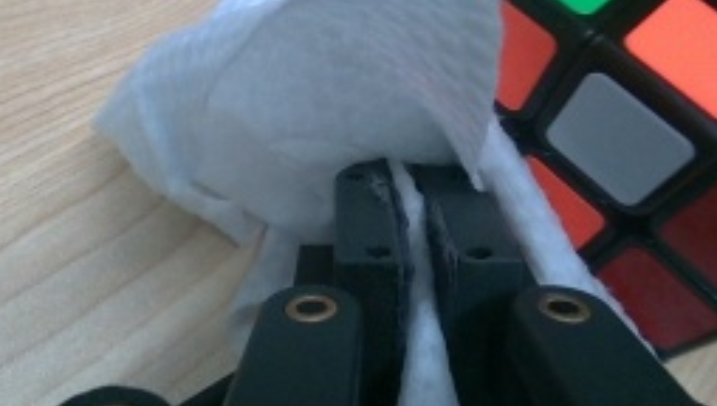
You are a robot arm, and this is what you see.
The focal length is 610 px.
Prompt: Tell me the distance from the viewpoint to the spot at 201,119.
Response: That's 8.9 cm.

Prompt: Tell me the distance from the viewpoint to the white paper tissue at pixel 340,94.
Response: That's 8.1 cm.

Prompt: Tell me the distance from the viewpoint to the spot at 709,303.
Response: That's 8.1 cm.

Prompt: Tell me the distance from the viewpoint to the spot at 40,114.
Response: That's 11.6 cm.

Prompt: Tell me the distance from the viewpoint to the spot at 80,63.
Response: That's 12.3 cm.

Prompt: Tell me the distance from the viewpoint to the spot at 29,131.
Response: That's 11.4 cm.

